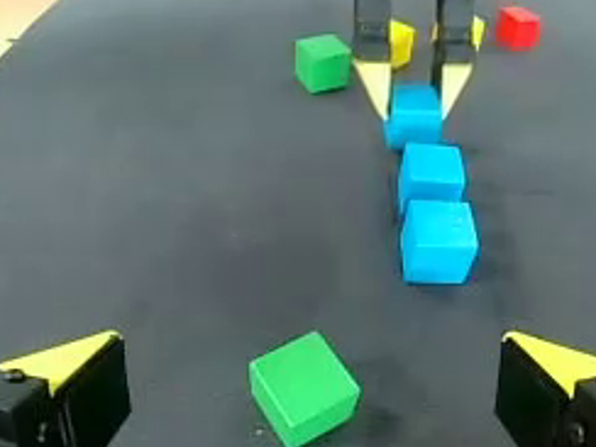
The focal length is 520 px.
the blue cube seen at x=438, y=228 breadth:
3.5 cm
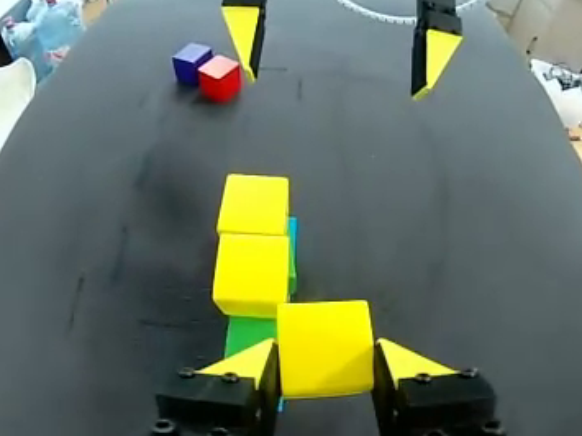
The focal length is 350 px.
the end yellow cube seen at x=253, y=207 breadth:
3.1 cm
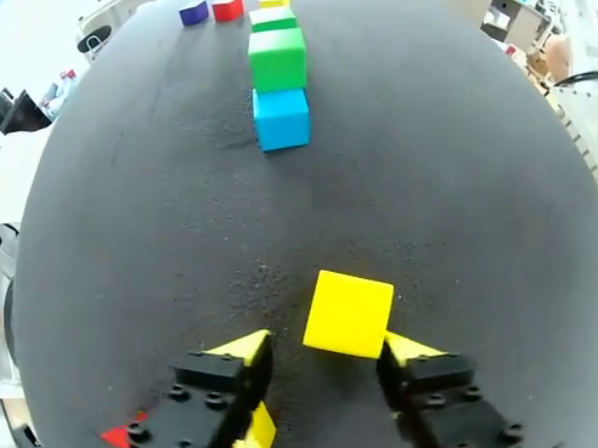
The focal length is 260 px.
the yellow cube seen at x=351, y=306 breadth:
3.0 cm
